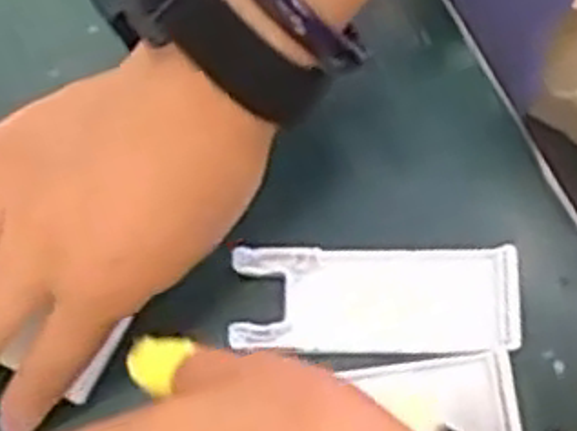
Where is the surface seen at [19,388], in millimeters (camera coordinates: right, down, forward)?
(-94, 60, 396)

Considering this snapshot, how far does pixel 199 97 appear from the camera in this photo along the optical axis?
0.36 meters

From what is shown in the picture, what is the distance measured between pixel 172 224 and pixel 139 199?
0.01 m

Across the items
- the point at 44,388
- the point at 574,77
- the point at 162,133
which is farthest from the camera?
the point at 574,77

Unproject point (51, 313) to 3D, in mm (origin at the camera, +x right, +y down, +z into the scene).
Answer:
(-78, 32, 374)

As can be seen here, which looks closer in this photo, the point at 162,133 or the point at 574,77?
the point at 162,133

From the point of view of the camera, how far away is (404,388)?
410 mm

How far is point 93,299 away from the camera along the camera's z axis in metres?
0.37

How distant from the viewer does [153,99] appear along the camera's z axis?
13.98 inches

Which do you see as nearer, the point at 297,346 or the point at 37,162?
the point at 37,162

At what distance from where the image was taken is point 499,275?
1.352ft

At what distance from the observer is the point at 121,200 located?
361mm

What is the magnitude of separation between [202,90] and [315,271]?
3.91 inches

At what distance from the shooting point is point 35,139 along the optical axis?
369 mm

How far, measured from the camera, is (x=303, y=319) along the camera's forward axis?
0.42 metres

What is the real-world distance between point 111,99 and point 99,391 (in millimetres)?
124

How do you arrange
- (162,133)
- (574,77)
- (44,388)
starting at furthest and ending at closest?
(574,77) → (44,388) → (162,133)

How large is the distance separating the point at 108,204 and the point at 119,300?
33mm

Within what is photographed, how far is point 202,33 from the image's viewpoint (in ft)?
1.15

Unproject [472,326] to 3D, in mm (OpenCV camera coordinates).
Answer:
(68, 41, 410)

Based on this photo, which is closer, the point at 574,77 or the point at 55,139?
the point at 55,139

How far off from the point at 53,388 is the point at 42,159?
3.23 inches

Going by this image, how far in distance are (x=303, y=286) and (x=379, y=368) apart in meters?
0.04
